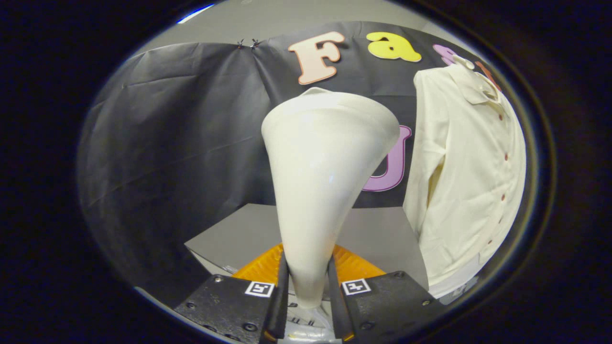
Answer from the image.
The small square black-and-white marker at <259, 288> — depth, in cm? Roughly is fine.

~6 centimeters.

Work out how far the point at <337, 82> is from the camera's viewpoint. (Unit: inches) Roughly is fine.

~19 inches.

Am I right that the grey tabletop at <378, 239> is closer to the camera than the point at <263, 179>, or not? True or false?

True.

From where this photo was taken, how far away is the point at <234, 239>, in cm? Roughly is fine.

~32 centimeters.

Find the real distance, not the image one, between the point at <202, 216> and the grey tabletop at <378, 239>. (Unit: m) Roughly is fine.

~0.55 meters.

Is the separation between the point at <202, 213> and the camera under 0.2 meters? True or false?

False.

